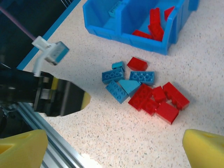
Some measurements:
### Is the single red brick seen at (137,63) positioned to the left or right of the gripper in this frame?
right

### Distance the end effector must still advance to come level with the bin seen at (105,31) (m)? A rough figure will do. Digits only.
0.41

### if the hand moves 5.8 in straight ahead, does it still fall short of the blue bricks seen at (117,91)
Yep.

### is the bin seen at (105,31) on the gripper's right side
Nope.

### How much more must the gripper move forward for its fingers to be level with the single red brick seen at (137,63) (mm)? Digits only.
302

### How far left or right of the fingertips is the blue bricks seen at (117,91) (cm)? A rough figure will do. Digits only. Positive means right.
1

